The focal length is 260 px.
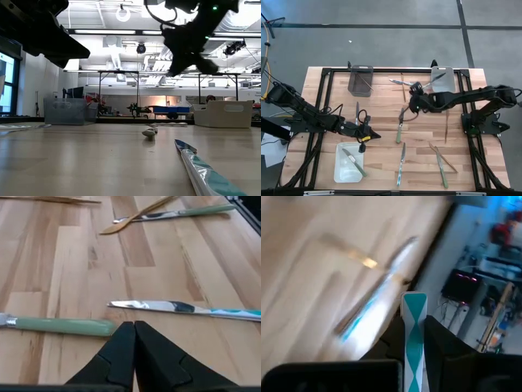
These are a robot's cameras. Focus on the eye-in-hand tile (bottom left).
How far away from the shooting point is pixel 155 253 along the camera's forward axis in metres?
0.36

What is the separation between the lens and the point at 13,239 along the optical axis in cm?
35.7

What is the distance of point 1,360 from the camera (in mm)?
224

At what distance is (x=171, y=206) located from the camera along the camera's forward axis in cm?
47.0

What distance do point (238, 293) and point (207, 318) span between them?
6.2 centimetres

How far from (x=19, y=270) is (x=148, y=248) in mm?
177

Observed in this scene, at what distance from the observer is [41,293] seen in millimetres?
288

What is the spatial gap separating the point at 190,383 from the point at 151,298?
0.788 feet

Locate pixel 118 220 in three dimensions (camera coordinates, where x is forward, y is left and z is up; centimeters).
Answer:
(41.7, 2.0, 11.9)

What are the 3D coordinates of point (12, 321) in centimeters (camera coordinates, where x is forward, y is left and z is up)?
(25.1, 11.8, -2.7)

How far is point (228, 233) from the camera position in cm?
41.7

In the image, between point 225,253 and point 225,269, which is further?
point 225,253

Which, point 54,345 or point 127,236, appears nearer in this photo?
point 54,345

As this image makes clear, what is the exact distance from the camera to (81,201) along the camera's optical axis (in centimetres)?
45.3

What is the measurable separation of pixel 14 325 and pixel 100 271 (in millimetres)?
122

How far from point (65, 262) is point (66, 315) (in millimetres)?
91

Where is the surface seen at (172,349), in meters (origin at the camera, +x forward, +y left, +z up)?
(0.079, -0.013, -0.017)

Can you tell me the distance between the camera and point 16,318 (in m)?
0.25

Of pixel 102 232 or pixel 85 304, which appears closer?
pixel 85 304

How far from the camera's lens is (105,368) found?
66 millimetres

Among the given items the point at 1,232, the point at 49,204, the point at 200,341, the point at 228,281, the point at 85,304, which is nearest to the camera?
the point at 200,341

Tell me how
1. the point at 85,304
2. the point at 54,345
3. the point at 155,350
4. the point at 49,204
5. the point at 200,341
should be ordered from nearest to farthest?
the point at 155,350
the point at 54,345
the point at 200,341
the point at 85,304
the point at 49,204

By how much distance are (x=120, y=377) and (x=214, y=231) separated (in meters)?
0.40
